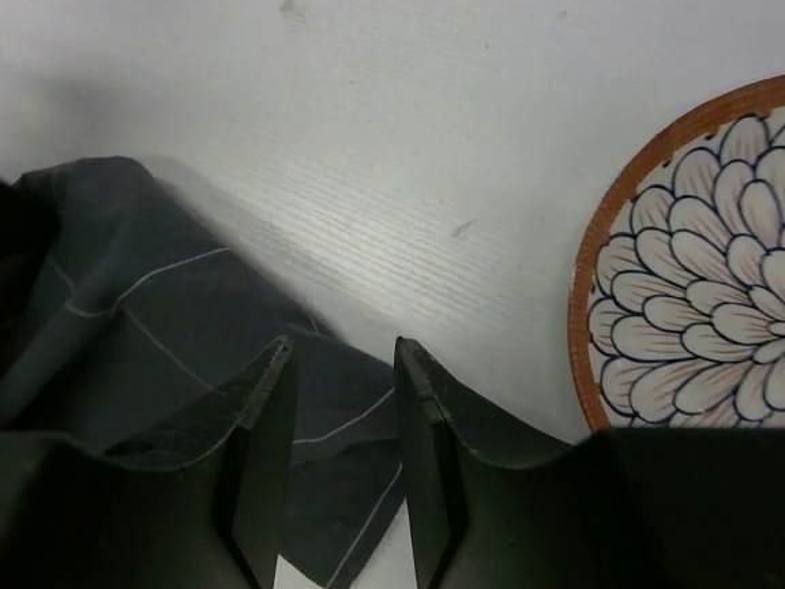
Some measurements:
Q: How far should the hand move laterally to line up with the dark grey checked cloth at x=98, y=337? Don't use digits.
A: left twelve centimetres
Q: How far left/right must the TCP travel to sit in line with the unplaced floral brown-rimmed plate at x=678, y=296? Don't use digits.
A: right fourteen centimetres
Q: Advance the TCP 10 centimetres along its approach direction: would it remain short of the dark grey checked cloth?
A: no
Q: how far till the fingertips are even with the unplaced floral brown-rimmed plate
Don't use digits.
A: six centimetres
